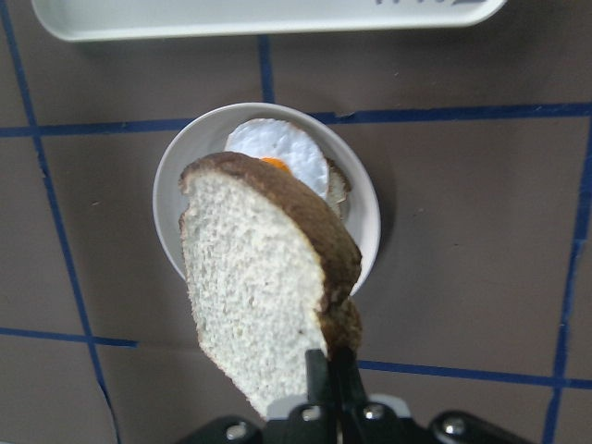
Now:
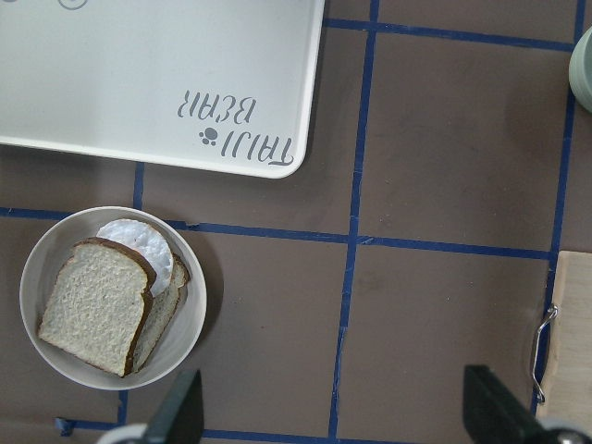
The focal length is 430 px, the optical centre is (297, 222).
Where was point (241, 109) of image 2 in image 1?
out of view
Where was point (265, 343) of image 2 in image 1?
[460, 266]
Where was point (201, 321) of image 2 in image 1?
[373, 242]
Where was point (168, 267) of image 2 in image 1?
[323, 178]
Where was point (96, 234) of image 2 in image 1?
[224, 146]
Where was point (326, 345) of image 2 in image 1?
[550, 265]
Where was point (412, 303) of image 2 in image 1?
out of view
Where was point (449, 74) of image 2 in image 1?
out of view
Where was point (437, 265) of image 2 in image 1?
out of view
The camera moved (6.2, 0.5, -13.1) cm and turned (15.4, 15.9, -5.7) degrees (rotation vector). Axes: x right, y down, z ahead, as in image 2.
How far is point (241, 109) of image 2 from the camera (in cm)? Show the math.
Match in image 1: out of view, so can't triangulate
Estimated depth ≈ 47.6 cm
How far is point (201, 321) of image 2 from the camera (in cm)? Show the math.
Match in image 1: (373, 242)
Lens distortion: small
With the camera's turn undone = (373, 242) rotated by (-15.4, -15.9, 5.7) degrees = (245, 364)
Parallax in x = 245 - 201 = 44 px
Pixels from centre = 245 - 297 = -52 px
Depth = (focal length * move right - pixels from centre * move ahead) / parallax = (430 * 6.2 - (-52) * (-13.1)) / 44 = (2666 - 681.2) / 44 = 1984.8 / 44 = 45.1 cm
